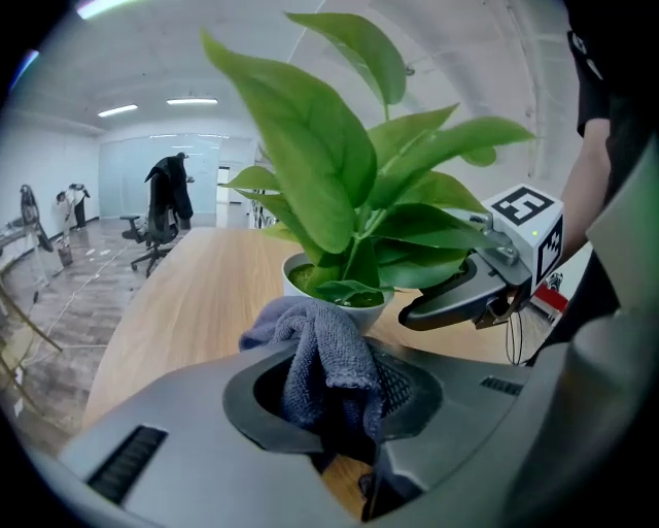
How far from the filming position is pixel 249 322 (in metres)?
0.204

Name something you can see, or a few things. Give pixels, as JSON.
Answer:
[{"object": "white pot", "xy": [362, 306]}, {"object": "bunched grey cloth", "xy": [320, 345]}]

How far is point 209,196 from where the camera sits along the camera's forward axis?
3.640 meters

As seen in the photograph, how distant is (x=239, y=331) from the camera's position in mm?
185

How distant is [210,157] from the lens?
3.264 metres

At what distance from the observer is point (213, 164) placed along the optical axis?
3.372 metres

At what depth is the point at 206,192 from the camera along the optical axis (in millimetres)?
3550
